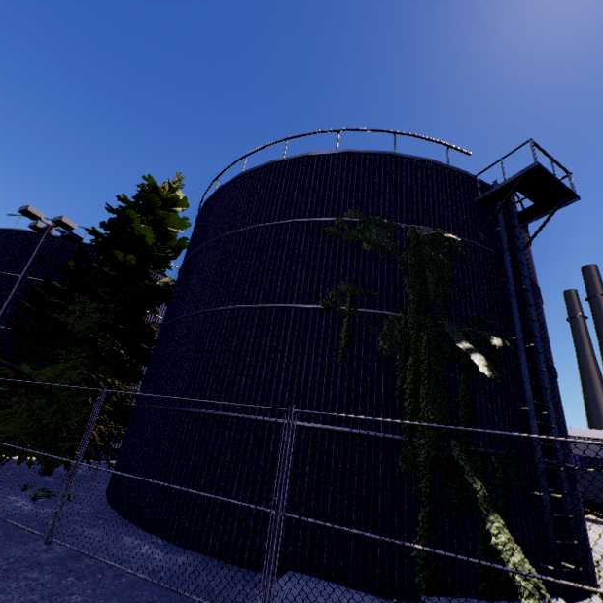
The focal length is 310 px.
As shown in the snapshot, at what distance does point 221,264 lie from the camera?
11.0 metres

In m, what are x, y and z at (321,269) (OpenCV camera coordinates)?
(0.59, -0.95, 9.29)

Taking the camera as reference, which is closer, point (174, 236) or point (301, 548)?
point (301, 548)

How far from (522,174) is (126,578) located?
13896mm

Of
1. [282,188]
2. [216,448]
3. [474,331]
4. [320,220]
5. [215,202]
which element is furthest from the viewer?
[215,202]

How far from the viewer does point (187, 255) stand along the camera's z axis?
14.0 meters

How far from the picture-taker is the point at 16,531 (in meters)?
6.73

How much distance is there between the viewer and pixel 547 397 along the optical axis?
875cm

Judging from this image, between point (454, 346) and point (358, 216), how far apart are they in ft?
15.7

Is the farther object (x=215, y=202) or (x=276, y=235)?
(x=215, y=202)

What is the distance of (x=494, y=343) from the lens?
328 inches

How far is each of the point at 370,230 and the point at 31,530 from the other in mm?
11017

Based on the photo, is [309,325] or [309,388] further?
[309,325]

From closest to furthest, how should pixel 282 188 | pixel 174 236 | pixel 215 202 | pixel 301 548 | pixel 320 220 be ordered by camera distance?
pixel 301 548 < pixel 320 220 < pixel 282 188 < pixel 215 202 < pixel 174 236

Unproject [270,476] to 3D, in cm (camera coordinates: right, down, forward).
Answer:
(-71, 404, 721)

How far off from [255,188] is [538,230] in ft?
33.7

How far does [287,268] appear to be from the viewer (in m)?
9.55

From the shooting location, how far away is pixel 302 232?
10.0 m

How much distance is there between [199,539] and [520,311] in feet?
36.6

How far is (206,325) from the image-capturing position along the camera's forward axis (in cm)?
998

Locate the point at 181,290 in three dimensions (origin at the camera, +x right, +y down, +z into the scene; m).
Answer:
(-4.80, -0.45, 12.41)

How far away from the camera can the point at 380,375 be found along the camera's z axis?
7.87 metres

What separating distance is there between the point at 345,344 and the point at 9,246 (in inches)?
879
